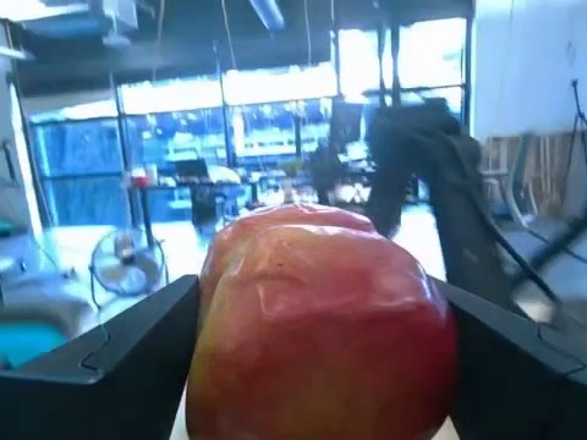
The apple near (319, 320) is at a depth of 0.07 m.
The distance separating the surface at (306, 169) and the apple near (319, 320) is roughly 2.34 m.
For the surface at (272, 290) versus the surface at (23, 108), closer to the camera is the surface at (272, 290).
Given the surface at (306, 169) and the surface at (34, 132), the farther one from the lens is the surface at (34, 132).
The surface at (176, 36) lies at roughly 4.10 m from the camera.
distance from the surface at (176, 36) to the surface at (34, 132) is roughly 1.95 m
